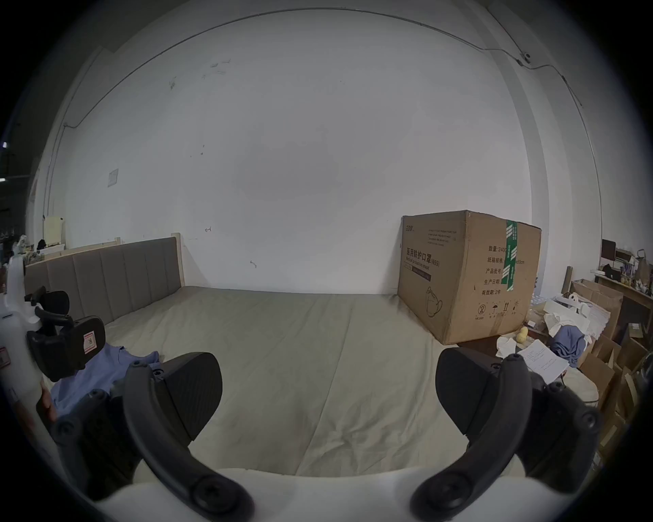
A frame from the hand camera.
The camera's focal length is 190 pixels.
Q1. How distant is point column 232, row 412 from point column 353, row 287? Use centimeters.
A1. 98.4 cm

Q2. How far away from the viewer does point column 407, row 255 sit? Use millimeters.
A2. 1052 mm

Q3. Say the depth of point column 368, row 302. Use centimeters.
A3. 103.3 cm

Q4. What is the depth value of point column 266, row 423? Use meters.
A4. 0.305 m

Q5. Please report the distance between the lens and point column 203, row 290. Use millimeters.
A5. 1090 mm

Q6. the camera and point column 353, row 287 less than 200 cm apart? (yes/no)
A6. Yes

